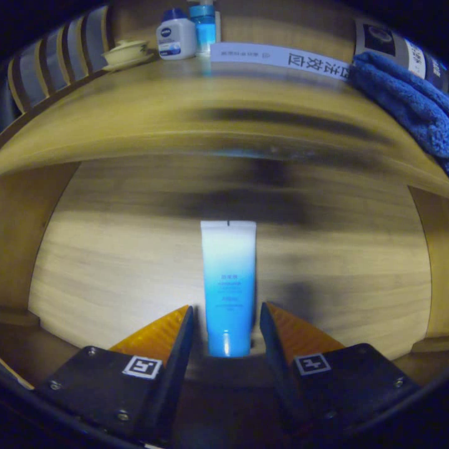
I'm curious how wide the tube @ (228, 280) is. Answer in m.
0.038 m.
